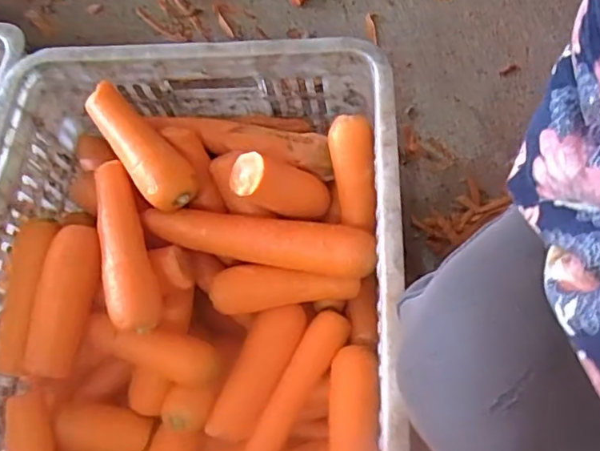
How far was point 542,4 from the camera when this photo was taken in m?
0.787

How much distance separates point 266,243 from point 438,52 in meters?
0.457

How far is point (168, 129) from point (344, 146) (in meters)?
0.163

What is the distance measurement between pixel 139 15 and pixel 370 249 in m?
0.550

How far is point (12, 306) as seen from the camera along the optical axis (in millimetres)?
486

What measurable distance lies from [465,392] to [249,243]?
274mm

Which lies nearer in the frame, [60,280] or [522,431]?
[522,431]

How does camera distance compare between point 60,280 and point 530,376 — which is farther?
point 60,280

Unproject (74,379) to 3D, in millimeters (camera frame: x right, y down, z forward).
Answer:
(-191, 129, 508)

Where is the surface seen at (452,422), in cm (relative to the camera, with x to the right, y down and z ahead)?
(7.4, 9.4, 27.3)

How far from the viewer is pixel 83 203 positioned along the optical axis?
52.3 centimetres

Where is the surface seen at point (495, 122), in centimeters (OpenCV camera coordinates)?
(27.3, -14.4, 73.6)

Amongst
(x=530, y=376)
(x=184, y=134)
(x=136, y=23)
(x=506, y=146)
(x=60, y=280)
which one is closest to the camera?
(x=530, y=376)

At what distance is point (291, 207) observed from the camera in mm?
517

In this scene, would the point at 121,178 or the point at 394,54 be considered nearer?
the point at 121,178

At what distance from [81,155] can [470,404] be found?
0.474 metres

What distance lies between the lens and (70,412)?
49.7cm

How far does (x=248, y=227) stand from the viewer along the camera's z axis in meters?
0.502

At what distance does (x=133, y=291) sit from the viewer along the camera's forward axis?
17.89 inches

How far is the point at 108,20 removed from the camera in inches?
32.07

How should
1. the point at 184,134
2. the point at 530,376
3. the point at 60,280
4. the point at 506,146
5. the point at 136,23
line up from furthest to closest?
the point at 136,23
the point at 506,146
the point at 184,134
the point at 60,280
the point at 530,376

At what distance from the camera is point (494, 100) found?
74.8 centimetres

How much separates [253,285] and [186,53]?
21.8 cm
